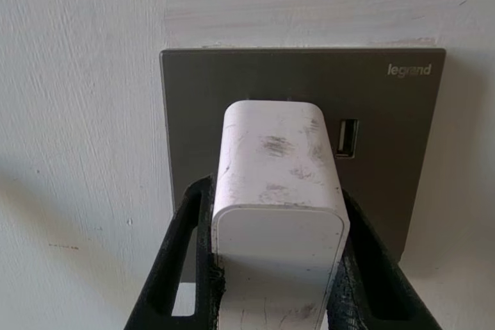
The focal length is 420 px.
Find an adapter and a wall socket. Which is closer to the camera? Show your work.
Adapter: at (277, 231), depth ≈ 8.9 cm
Wall socket: at (383, 102), depth ≈ 12.7 cm
Comparison: 8.9 < 12.7
Closer to the camera: adapter
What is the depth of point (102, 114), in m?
0.143
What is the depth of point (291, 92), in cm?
12.7
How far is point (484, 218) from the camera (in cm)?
14.9
